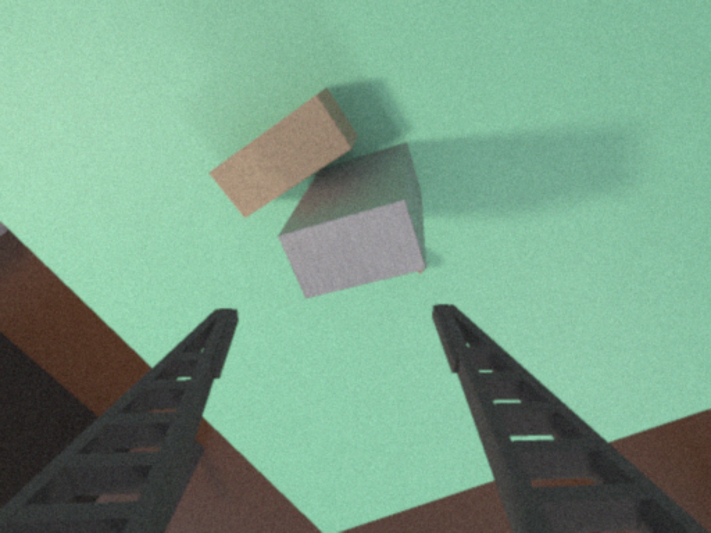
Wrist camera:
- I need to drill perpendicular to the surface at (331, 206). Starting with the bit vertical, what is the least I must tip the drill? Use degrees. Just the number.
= 90
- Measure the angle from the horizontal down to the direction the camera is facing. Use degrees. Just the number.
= 62
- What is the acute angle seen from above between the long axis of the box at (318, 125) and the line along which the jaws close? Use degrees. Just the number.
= 34
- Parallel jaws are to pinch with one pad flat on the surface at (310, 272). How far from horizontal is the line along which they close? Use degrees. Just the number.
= 90
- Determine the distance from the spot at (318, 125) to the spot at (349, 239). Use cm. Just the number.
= 14
